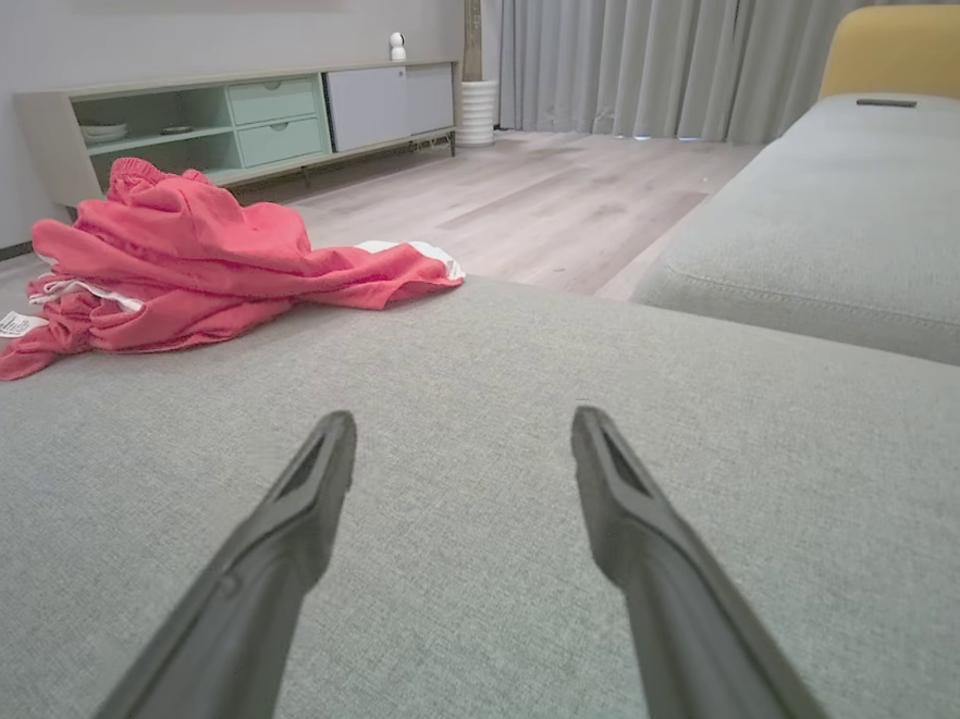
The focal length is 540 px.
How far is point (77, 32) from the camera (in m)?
1.816
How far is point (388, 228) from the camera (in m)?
1.957
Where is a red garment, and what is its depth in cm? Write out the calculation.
Pixel: (210, 261)
Opposite edges: (200, 173), (230, 338)
Size in pixels = sqrt((230 - 200)^2 + (338 - 173)^2) = 168 px
Physical size: about 11.7 cm
Depth = focal length * physical size / size in pixels = 540 * 11.7 / 168 = 37.6 cm
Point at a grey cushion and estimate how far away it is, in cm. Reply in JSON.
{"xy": [912, 495], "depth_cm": 21.7}
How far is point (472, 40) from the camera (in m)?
3.260
